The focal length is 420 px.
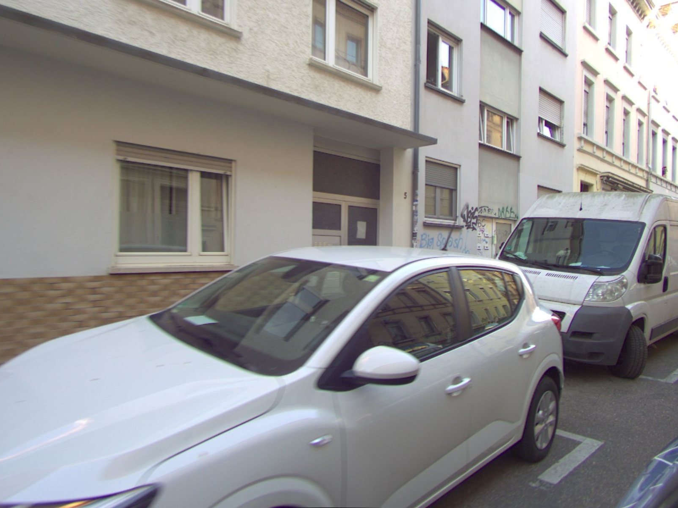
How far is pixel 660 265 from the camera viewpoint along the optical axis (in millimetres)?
5464

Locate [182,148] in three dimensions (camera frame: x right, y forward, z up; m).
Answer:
(-1.94, 5.11, 1.25)

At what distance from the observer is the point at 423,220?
8.31 metres

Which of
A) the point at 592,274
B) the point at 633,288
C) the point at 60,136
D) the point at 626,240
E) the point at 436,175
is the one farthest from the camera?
the point at 436,175

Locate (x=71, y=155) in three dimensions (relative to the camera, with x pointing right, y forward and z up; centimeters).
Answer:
(-281, 435, 99)

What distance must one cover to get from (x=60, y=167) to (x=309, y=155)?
3280 millimetres

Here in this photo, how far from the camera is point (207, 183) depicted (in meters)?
5.78

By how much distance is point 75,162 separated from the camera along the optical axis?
4373 mm

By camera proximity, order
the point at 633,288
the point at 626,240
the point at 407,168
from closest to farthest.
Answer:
the point at 633,288 < the point at 626,240 < the point at 407,168

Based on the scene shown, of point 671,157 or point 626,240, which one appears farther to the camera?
point 671,157

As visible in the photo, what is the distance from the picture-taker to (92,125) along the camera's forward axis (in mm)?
4468

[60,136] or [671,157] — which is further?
[671,157]

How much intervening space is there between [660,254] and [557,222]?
2.01 meters

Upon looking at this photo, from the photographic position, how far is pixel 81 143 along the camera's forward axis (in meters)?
4.42

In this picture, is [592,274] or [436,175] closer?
[592,274]

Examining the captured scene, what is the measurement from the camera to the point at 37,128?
415 cm

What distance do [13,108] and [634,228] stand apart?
813 cm

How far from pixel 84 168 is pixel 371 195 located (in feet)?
15.8

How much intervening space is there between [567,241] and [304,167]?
15.1ft

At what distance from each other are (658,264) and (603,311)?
0.96 metres

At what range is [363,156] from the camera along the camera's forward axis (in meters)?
7.64

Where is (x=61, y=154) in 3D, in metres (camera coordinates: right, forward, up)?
(-2.88, 4.28, 0.99)

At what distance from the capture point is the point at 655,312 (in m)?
5.78
